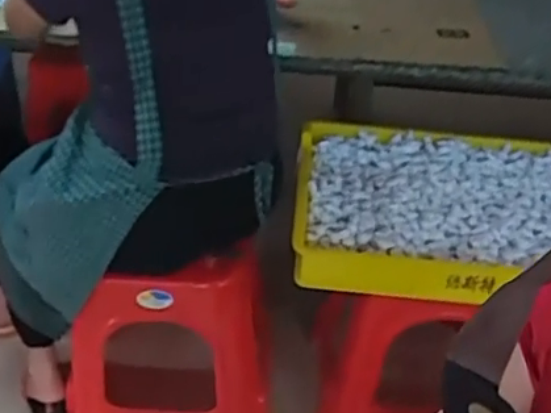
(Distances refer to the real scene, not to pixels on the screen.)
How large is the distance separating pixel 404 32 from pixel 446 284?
0.523 meters

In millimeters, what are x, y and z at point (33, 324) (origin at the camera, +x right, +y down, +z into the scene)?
(-463, 225, 1413)

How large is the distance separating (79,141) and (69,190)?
77 mm

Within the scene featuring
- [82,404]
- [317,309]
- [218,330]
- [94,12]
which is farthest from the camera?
[317,309]

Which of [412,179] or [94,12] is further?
[412,179]

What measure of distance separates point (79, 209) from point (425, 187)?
59.1 centimetres

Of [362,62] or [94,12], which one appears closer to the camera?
[94,12]

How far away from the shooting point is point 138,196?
1099mm

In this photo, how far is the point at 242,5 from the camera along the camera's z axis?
1.136m

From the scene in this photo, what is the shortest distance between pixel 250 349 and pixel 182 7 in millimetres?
631

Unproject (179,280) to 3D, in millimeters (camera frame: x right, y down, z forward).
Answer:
(-161, 125, 1239)

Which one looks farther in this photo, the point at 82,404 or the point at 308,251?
the point at 82,404

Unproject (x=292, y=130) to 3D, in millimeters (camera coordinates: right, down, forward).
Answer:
(39, -171, 1671)

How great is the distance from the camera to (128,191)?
3.595ft

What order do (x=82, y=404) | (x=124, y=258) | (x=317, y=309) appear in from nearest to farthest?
(x=124, y=258) < (x=82, y=404) < (x=317, y=309)

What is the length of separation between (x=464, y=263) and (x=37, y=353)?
0.903 metres

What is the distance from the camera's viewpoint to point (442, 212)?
127.1 centimetres

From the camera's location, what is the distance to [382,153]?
55.18 inches

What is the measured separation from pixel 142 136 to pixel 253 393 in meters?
0.607

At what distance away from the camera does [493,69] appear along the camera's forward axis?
1331 millimetres

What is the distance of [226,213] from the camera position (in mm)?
1229

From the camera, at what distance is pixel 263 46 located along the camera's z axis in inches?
48.97

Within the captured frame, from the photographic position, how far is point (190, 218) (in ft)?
3.904
